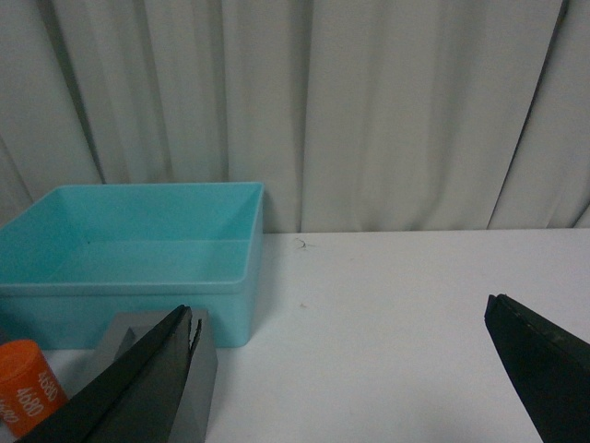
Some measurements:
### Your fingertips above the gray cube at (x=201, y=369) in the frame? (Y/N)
Y

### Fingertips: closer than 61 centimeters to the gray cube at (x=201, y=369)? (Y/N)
Y

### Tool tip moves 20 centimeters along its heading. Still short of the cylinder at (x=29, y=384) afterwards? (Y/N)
N

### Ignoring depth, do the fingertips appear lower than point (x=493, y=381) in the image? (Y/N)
N

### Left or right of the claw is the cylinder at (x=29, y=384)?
Left

